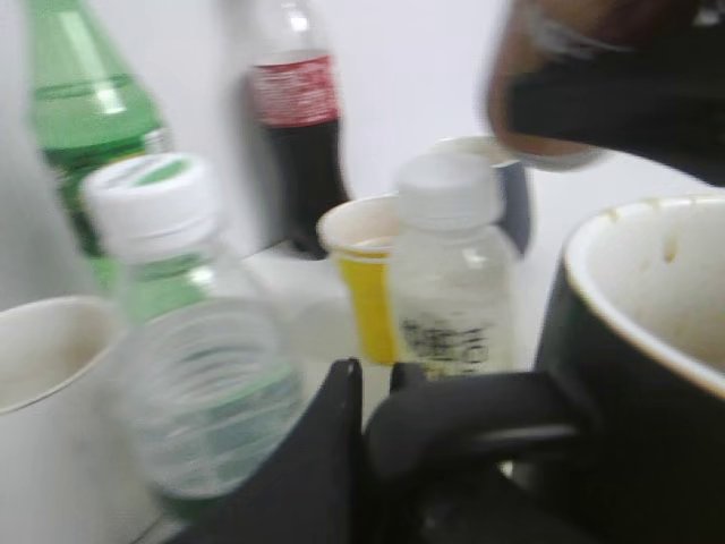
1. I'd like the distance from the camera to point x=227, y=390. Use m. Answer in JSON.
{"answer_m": 0.163}
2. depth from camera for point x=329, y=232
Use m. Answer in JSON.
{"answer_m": 0.314}
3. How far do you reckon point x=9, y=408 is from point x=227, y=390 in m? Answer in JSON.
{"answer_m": 0.095}
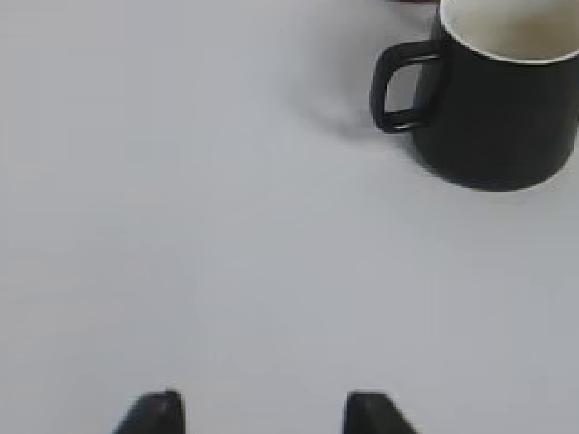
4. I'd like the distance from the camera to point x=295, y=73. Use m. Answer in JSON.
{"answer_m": 0.566}
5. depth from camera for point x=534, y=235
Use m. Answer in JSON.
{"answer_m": 0.474}
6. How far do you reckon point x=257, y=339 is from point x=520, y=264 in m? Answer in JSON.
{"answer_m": 0.141}
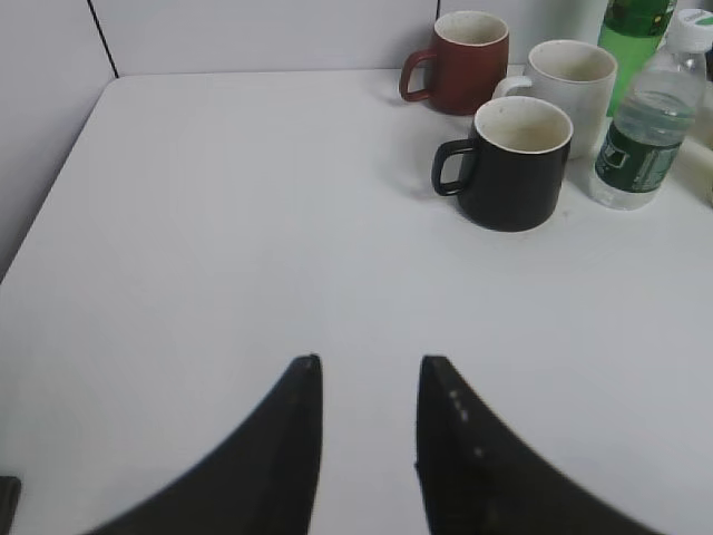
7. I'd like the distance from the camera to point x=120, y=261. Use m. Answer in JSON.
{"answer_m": 0.469}
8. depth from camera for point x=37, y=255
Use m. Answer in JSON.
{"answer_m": 0.473}
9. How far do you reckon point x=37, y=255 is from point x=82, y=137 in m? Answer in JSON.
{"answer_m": 0.175}
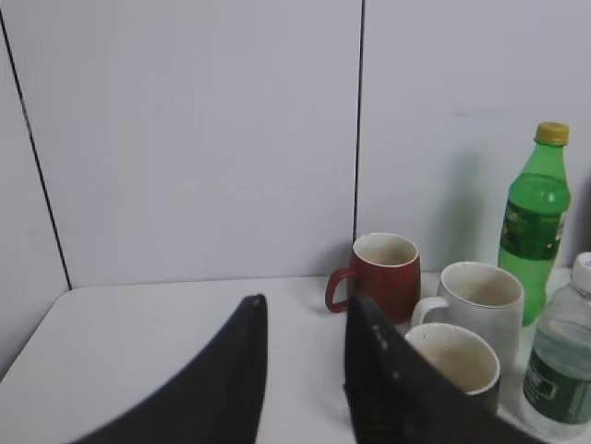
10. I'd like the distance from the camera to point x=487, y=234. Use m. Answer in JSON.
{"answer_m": 0.647}
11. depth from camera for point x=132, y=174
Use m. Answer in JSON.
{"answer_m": 0.580}
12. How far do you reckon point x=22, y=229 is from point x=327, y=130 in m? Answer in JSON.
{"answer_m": 0.383}
